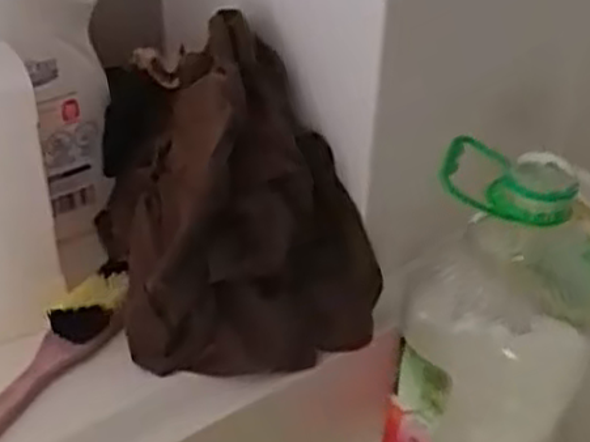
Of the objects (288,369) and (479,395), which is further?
(288,369)

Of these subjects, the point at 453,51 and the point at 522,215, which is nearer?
the point at 522,215

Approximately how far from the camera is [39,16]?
597 mm

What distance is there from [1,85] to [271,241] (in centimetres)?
20.6

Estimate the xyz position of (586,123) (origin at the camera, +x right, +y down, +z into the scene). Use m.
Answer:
(0.217, -0.073, 0.684)

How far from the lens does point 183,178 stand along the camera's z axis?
596 mm

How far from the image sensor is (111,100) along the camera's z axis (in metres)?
0.665

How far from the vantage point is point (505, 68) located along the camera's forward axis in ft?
2.166

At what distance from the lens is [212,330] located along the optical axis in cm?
60.6

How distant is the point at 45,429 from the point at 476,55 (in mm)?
398

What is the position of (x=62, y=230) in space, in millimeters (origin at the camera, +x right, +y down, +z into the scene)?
(-186, 8, 698)

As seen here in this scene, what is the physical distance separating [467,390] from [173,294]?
0.654ft

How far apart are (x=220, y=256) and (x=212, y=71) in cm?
13.4

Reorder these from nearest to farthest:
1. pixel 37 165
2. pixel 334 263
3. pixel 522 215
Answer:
pixel 522 215 → pixel 37 165 → pixel 334 263

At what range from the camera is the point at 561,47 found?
0.659 metres

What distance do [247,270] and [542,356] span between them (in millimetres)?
196

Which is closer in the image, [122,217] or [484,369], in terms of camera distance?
[484,369]

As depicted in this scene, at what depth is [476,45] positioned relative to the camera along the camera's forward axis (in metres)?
0.645

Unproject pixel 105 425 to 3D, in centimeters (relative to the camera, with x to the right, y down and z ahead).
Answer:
(-12.7, 13.6, 58.8)

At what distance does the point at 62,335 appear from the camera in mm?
614

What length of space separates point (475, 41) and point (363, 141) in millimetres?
106

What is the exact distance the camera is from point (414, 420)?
1.982 feet

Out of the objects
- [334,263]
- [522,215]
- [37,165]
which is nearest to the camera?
[522,215]
